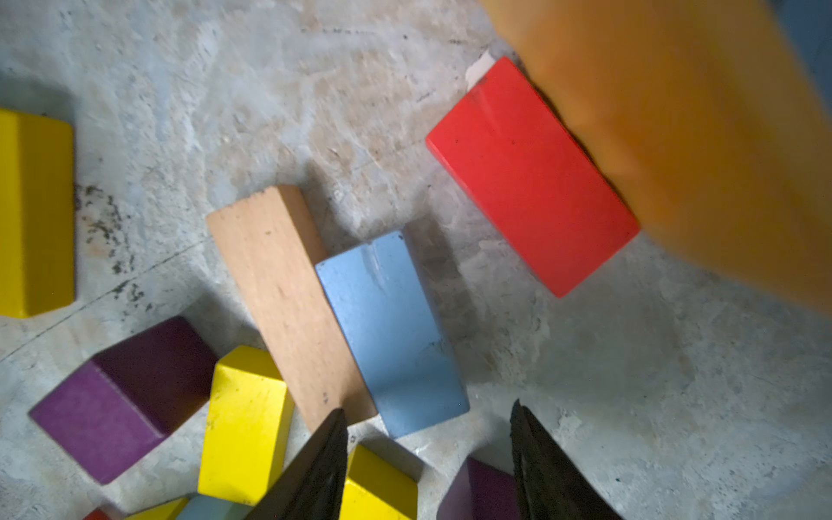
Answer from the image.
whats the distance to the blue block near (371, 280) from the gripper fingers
48 millimetres.
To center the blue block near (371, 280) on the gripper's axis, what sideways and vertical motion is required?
16 millimetres to the left, 43 millimetres up.
